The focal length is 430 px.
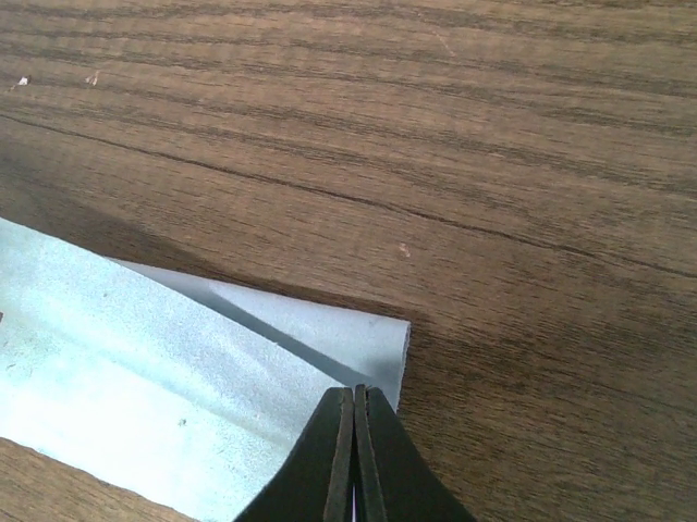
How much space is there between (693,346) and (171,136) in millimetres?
159

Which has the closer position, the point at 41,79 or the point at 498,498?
the point at 498,498

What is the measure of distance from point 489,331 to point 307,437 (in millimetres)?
58

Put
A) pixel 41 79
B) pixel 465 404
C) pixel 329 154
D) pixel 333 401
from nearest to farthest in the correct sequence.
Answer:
1. pixel 333 401
2. pixel 465 404
3. pixel 329 154
4. pixel 41 79

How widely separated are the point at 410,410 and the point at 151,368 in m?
0.076

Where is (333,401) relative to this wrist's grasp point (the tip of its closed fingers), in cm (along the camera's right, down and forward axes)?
(-0.4, -0.6, -1.0)

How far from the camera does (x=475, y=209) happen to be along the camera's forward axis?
11.4 cm

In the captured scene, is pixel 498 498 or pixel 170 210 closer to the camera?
pixel 498 498

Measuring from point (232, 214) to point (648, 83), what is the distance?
0.120m

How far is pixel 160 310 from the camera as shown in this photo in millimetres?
124

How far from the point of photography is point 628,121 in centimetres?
10.8

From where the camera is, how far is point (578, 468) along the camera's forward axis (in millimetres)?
98

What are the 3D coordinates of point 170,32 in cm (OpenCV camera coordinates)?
(-6.3, -8.2, 15.1)

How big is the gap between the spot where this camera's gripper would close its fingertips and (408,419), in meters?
0.021

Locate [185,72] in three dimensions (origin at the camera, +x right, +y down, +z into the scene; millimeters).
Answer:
(-56, -65, 146)

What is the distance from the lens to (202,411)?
0.120 m

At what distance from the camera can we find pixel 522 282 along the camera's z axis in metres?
0.108

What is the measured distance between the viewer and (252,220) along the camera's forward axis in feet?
0.427

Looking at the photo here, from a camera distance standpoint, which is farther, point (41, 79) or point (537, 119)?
point (41, 79)

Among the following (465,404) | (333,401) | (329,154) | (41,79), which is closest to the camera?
(333,401)

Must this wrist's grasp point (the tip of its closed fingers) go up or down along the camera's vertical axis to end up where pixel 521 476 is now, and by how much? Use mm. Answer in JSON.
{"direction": "down", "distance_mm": 17}

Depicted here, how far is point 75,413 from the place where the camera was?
0.131 meters

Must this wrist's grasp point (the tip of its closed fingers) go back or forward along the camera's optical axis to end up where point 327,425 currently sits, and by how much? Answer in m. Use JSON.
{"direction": "back", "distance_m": 0.021}

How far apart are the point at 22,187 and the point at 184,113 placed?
7.0 centimetres

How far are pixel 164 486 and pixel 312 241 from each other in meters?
0.082

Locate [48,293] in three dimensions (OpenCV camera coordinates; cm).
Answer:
(-9.5, 1.0, 13.5)

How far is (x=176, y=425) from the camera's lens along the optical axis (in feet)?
0.399
